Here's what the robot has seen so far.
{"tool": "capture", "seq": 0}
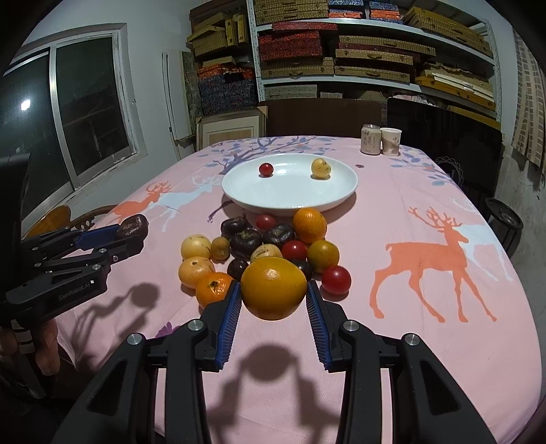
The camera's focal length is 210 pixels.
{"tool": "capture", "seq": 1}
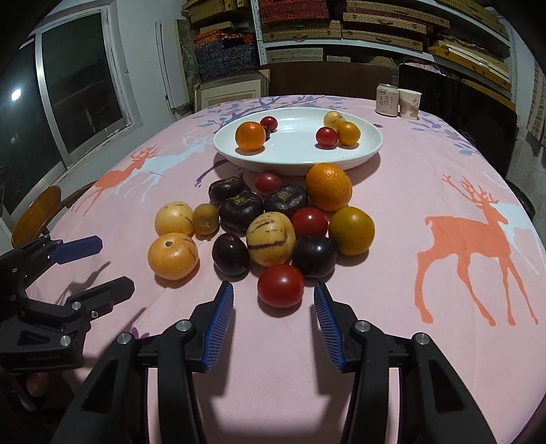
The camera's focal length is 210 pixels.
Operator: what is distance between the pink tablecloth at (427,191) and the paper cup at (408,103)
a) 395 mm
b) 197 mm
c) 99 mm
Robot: a
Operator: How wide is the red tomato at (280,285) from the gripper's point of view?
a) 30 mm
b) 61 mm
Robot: a
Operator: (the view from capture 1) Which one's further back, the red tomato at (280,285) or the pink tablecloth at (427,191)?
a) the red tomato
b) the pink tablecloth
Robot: b
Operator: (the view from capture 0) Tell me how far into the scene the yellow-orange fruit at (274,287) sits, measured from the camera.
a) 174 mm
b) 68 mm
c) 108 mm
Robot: c
